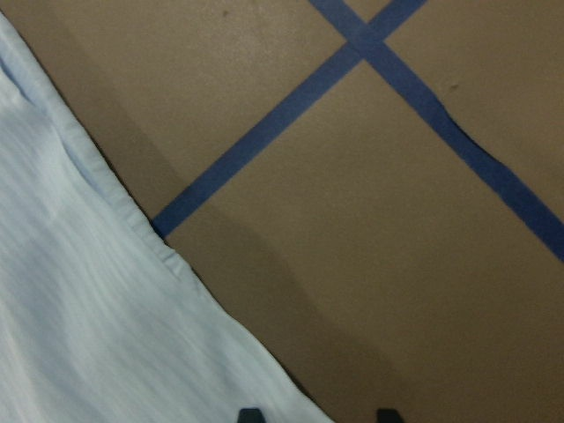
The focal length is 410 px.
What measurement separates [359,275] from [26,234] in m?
0.14

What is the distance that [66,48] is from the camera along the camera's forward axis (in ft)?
0.62

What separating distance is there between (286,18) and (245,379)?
0.15 m

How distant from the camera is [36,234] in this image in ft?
0.56

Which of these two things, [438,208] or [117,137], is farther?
[117,137]

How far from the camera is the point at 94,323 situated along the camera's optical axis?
16.5 centimetres

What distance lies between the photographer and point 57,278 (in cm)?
16.9

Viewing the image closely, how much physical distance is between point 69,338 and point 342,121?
5.64 inches

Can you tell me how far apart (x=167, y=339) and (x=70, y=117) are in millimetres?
103

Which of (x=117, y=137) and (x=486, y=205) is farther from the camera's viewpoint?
(x=117, y=137)

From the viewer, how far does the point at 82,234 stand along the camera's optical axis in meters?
0.17

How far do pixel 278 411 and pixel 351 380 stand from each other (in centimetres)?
3.0

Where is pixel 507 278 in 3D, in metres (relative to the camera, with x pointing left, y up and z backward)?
(-0.082, -0.025, -0.149)

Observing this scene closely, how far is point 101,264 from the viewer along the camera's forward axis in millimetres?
163

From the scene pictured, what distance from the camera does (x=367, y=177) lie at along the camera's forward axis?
0.527 feet

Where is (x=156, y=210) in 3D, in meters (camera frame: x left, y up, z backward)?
(0.054, 0.000, -0.174)

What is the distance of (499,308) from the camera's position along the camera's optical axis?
14.9 centimetres

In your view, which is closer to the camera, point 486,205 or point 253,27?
point 486,205

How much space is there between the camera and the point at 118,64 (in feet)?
0.60

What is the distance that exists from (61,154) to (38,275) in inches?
2.04

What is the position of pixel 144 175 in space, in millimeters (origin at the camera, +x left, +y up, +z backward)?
(60, 15, -177)
